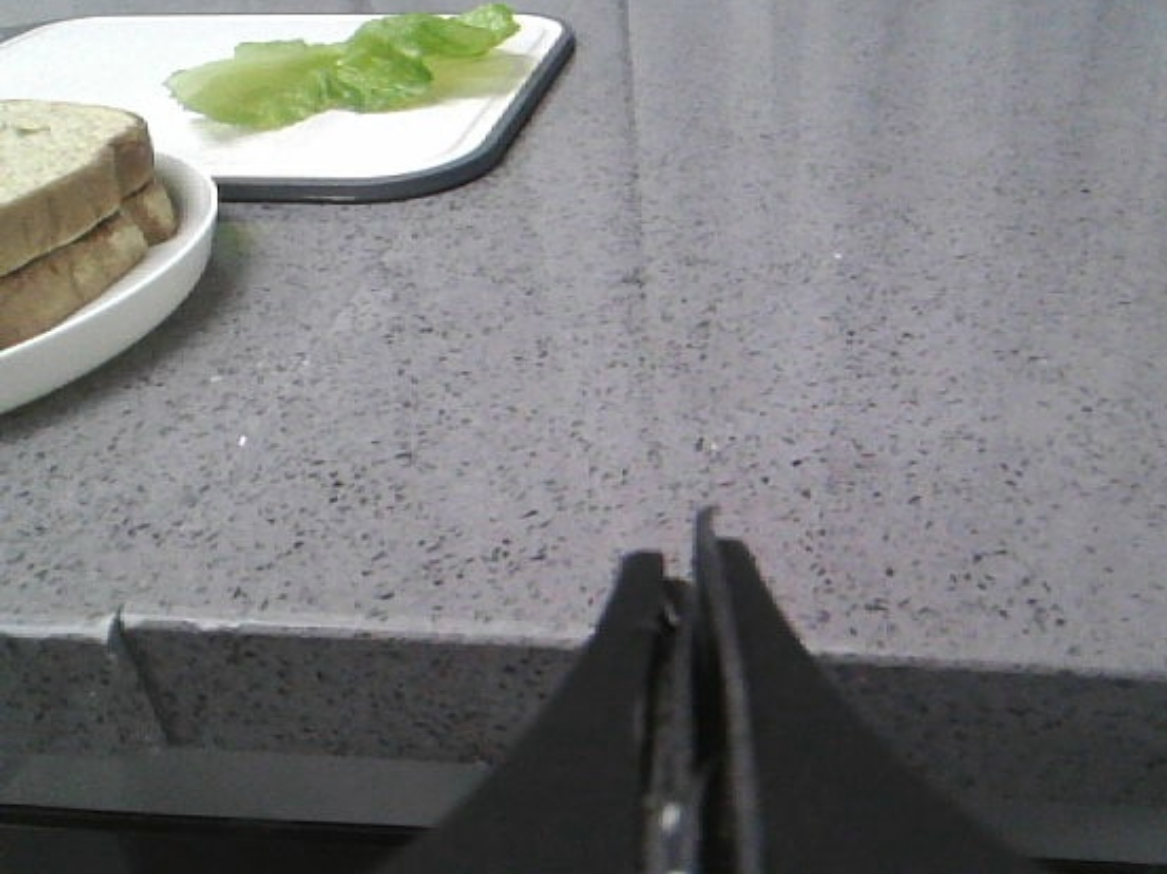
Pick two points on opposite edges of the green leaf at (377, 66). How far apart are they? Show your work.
Actual span ≈ 13.6 cm
Edges: (180, 99), (498, 46)
Span in pixels = √((498 - 180)² + (99 - 46)²) = 322 px
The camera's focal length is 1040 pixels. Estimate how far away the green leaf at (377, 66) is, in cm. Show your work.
Distance = focal length · actual span / span in pixels = 1040 · 13.6 / 322 = 43.9 cm
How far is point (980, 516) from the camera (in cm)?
22.4
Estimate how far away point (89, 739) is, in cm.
21.7
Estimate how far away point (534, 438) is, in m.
0.25
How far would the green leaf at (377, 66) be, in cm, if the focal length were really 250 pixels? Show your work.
Distance = focal length · actual span / span in pixels = 250 · 13.6 / 322 = 10.6 cm
